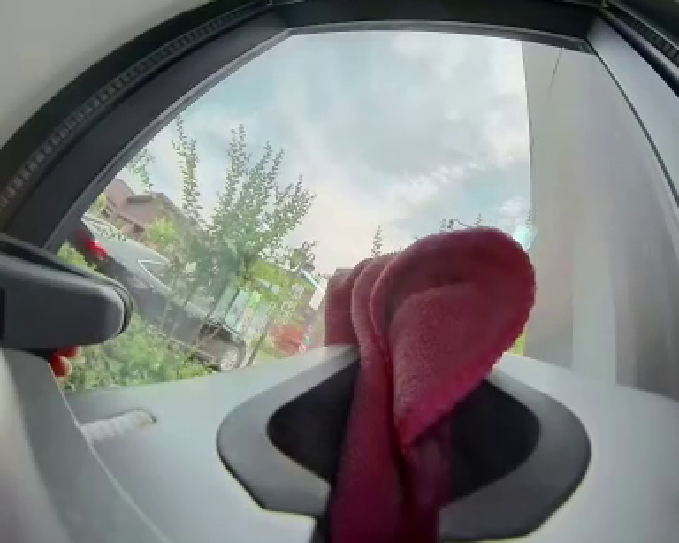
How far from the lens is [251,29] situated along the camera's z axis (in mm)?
414

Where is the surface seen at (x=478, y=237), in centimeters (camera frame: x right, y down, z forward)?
(4.3, -0.9, 7.5)

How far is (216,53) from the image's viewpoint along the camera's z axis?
1.275 feet

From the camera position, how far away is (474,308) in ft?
0.233

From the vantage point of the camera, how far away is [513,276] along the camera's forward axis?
0.066m

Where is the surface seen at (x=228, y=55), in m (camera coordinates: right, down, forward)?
(-0.235, -0.384, 0.409)

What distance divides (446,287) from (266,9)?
0.663 metres

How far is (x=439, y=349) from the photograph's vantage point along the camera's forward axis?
0.072 m

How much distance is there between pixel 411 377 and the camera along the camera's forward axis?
0.075 m

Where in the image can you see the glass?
(329, 160)

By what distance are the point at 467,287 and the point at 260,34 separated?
2.105 ft

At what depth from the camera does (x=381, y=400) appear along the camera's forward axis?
87 mm

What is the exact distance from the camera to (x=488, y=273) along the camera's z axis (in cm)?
7.2

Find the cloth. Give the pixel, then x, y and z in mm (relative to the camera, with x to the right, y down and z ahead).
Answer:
[428, 335], at (25, 19, 76)

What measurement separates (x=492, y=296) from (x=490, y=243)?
1.6 centimetres
